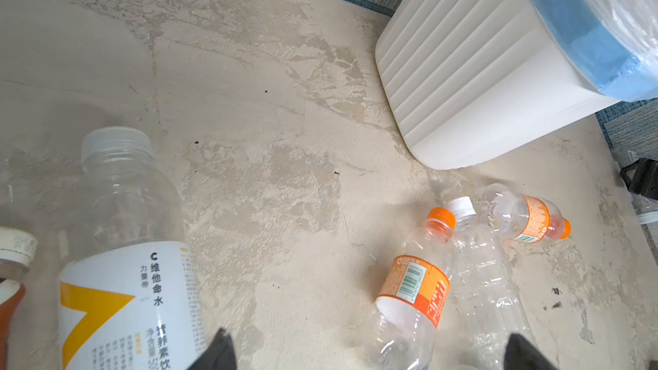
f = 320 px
Q: Must the white-labelled bottle near x=128, y=311 go left or right to be in the horizontal centre of the picture?
A: Right.
Q: Is the gripper's fingertip position past the white-labelled bottle near x=128, y=311 after moving 9.7 cm forward? Write 1 for yes and 0 for no.
A: 1
